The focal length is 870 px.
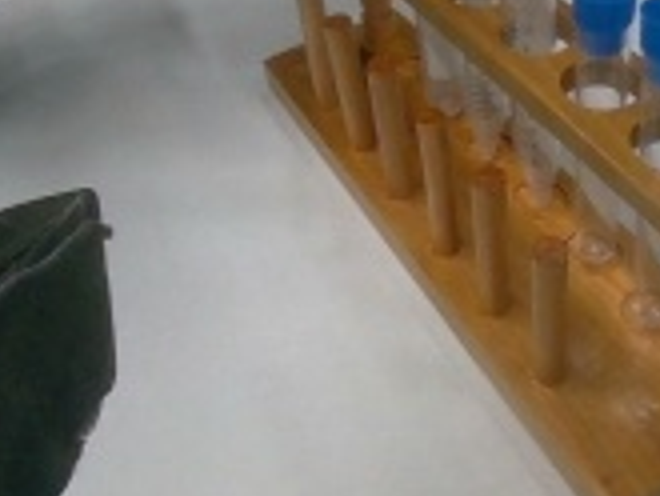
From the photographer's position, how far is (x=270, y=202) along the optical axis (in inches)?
13.48

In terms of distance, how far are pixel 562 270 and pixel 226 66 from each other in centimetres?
23.7

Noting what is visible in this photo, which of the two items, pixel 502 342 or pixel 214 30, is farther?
pixel 214 30

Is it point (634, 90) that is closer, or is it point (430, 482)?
point (634, 90)

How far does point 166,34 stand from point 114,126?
2.73 inches

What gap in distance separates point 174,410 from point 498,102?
150 millimetres

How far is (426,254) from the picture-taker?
0.959ft

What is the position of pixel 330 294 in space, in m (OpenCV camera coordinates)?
(0.001, 0.015, 0.307)

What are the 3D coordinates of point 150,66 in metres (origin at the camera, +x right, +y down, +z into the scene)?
(-0.083, -0.086, 0.416)

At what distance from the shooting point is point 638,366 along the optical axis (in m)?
0.251

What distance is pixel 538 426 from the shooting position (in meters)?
0.248

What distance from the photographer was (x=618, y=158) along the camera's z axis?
0.692 feet

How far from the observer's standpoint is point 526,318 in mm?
268

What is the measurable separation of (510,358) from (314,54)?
0.140 m

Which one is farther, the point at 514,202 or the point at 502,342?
the point at 514,202

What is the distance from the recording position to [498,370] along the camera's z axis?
26.0 centimetres

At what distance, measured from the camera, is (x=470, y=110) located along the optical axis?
0.309 meters
